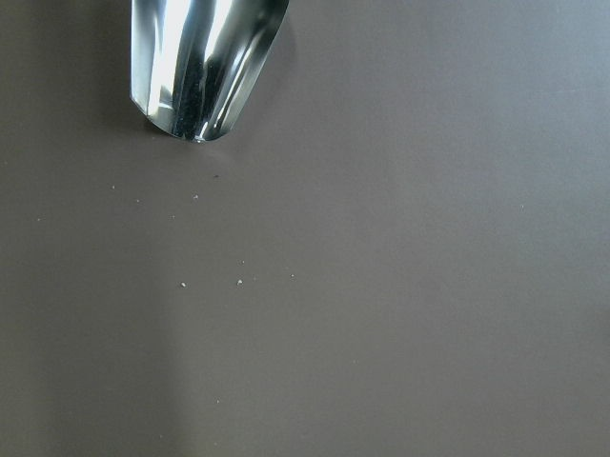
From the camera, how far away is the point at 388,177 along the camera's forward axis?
329 mm

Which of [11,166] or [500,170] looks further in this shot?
[500,170]

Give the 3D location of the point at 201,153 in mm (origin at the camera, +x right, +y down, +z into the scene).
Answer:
(-74, -52, 313)

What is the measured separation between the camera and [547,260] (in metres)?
0.346

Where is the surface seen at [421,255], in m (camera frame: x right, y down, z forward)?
(0.088, 0.022, 0.334)

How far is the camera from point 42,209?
30.2cm

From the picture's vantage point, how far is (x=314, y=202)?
12.74 inches

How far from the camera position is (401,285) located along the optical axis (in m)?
0.333

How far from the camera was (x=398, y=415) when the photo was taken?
33.6 cm

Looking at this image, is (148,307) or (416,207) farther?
(416,207)

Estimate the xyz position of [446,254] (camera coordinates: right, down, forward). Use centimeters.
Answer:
(10.7, 2.1, 33.7)

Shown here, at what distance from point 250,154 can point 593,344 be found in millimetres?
310

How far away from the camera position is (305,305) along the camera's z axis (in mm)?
325

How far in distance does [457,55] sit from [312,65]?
112mm

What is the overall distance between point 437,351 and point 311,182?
0.162 metres

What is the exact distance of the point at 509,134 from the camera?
339mm

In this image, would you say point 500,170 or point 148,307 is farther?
point 500,170

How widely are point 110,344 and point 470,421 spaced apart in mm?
276

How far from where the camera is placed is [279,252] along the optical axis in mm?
322

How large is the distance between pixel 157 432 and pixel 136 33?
0.273 m

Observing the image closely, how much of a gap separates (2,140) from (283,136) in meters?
0.191
